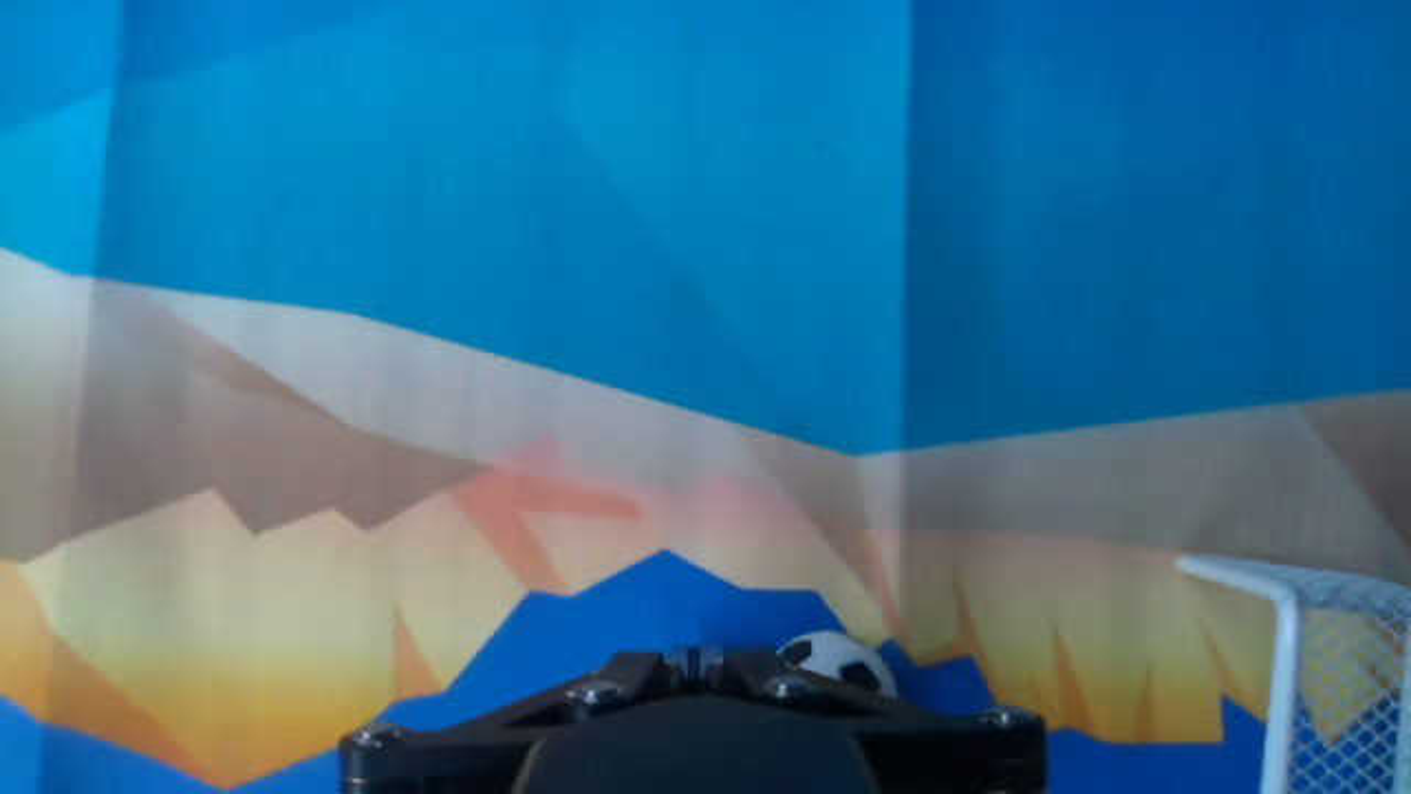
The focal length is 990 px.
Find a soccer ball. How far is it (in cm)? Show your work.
Location: (830, 653)
Opposite edges: (791, 641), (892, 673)
Span in pixels = sqrt((892 - 791)**2 + (673 - 641)**2) = 106 px
Real span ~ 2.8 cm
Depth = focal length * real span / span in pixels = 990 * 2.8 / 106 = 26.2 cm
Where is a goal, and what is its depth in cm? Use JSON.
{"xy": [1339, 676], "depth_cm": 26.5}
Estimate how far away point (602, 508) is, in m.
0.277
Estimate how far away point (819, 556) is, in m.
0.273
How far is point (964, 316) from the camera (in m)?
0.277
